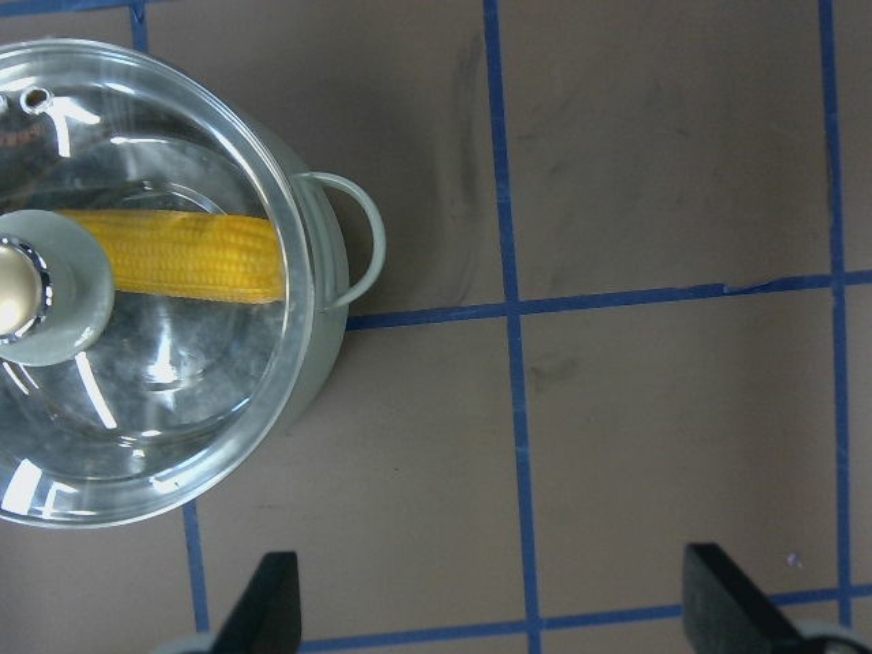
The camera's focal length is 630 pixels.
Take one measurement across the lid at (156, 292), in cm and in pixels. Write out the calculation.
Real size ≈ 22.3 cm
Edge pixels: (156, 61), (156, 512)
Size in pixels = 512 - 61 = 451 px
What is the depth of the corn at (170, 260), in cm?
35.7
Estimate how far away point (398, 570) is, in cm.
46.1
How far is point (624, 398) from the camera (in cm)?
45.4
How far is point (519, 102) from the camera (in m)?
0.44
